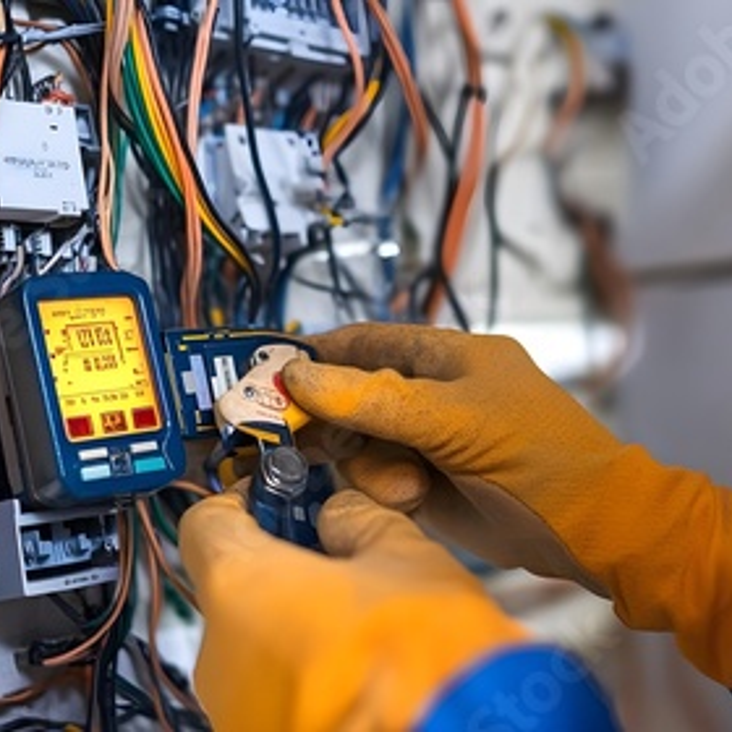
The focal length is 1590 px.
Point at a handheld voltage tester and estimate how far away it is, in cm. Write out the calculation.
Location: (82, 390)
Endpoints: (56, 278), (105, 500)
Size in pixels = √((105 − 56)² + (500 − 278)²) = 227 px
Real size ≈ 10.5 cm
Distance from the camera = focal length × real size / size in pixels = 1590 × 10.5 / 227 = 73.5 cm
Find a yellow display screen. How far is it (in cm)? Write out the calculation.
Location: (100, 367)
Endpoints: (77, 301), (124, 435)
Size in pixels = √((124 − 77)² + (435 − 301)²) = 142 px
Real size ≈ 6.6 cm
Distance from the camera = focal length × real size / size in pixels = 1590 × 6.6 / 142 = 73.9 cm
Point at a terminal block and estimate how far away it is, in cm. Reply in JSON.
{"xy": [50, 547], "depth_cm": 75.9}
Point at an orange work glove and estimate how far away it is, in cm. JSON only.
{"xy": [565, 492], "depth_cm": 76.9}
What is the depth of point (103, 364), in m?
0.74
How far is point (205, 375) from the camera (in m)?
0.77
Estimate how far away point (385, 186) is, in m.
0.97
